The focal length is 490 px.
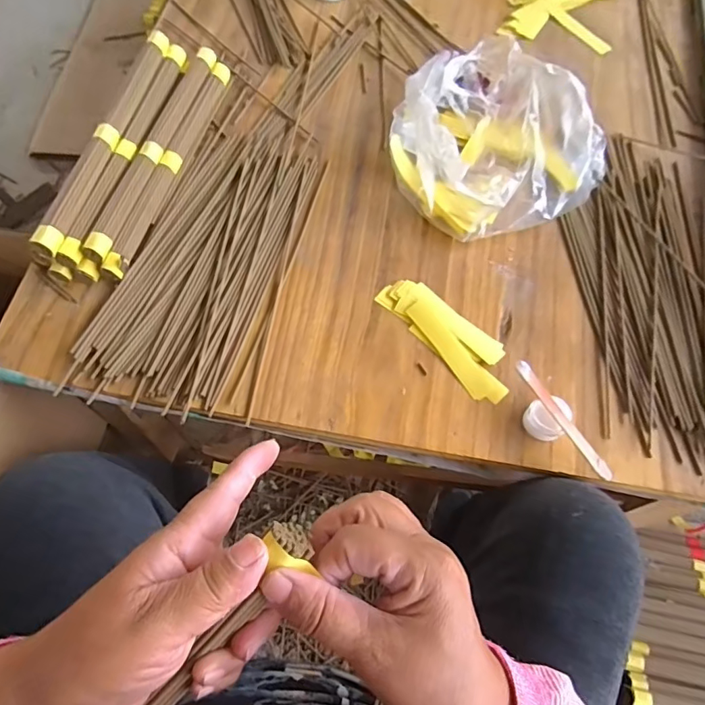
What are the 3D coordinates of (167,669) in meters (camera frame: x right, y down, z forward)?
(-0.074, 0.127, 0.183)

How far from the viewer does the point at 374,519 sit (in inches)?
8.82

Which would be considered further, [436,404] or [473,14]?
[473,14]

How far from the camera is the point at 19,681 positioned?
0.18m

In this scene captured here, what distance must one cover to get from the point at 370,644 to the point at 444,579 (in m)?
0.04

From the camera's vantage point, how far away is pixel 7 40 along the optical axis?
1.39 metres

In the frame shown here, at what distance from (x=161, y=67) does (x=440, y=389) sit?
495 mm

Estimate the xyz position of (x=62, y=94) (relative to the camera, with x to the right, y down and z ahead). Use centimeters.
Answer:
(-72.5, -63.5, 129.1)

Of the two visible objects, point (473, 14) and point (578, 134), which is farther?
point (473, 14)

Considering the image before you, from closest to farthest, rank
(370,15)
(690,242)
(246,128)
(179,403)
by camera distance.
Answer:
(179,403)
(690,242)
(246,128)
(370,15)

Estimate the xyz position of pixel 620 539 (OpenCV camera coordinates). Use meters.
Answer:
(0.209, 0.147, 0.377)

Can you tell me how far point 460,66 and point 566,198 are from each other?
19.5cm

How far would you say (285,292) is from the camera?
514mm

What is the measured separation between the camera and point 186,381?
0.46 metres

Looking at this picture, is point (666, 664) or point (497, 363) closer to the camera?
point (497, 363)

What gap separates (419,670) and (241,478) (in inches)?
4.48

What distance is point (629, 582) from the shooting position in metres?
0.37

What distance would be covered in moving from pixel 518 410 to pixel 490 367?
0.05 m

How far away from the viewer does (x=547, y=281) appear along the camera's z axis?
53.0cm

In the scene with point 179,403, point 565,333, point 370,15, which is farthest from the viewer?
point 370,15

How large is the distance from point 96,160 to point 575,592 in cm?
59.7

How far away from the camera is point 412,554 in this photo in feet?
0.66

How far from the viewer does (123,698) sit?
17.7cm
